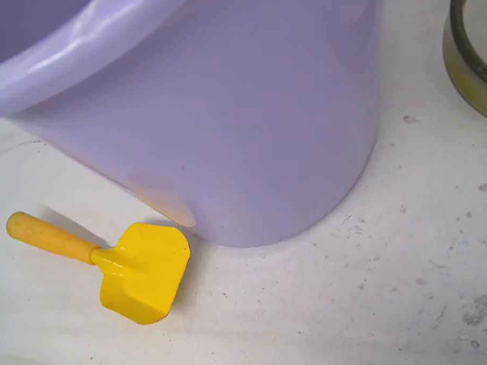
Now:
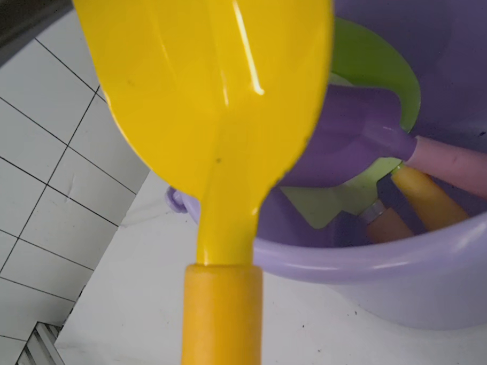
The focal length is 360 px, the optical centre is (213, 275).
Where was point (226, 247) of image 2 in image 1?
moved
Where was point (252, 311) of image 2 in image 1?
moved
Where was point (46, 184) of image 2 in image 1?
out of view
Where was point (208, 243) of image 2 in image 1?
moved
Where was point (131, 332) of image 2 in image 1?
out of view
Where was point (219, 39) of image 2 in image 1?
out of view
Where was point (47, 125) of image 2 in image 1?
out of view
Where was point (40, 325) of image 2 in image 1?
out of view
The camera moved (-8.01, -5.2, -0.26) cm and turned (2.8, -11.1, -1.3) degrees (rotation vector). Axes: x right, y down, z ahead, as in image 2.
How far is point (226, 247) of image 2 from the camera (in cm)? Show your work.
Match in image 1: it moved, so can't triangulate
Estimated depth: about 8.0 cm
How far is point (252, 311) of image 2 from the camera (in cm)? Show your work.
Match in image 1: it moved, so can't triangulate
Estimated depth: about 7.8 cm
